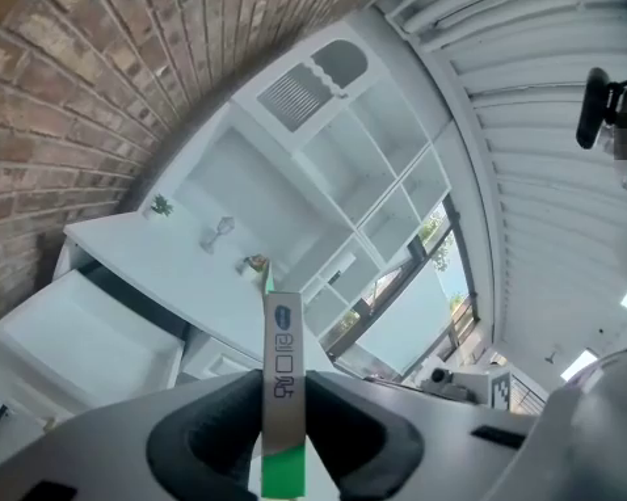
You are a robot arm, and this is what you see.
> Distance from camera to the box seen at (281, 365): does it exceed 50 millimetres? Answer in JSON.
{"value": true}
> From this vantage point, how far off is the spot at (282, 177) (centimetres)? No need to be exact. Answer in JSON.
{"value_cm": 96}
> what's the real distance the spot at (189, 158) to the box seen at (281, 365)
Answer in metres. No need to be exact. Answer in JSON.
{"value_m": 0.81}
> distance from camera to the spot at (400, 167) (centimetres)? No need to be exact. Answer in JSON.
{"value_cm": 92}
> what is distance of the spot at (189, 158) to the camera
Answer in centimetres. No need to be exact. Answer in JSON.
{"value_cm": 63}
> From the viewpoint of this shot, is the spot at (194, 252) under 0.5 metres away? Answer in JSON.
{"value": false}
